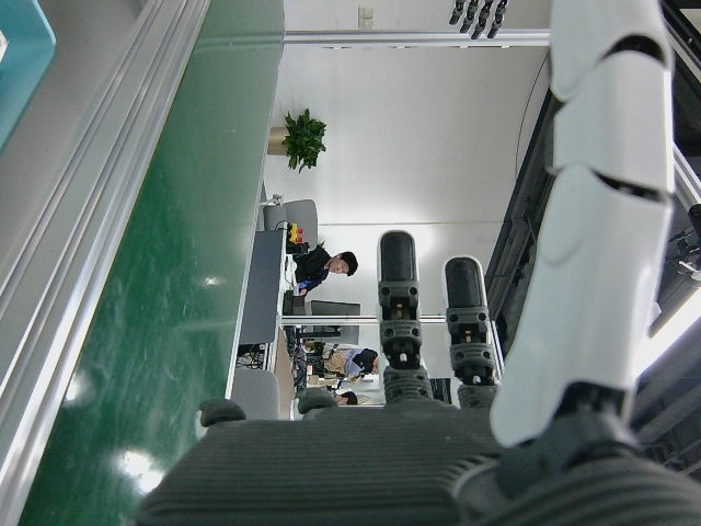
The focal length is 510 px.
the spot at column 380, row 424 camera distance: 4.2 inches
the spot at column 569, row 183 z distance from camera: 3.8 inches
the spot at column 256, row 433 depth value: 4.1 inches
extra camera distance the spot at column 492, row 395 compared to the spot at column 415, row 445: 3.7 inches
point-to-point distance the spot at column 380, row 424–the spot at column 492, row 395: 3.9 inches
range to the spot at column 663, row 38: 3.9 inches
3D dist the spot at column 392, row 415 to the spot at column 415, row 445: 0.4 inches
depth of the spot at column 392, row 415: 4.3 inches
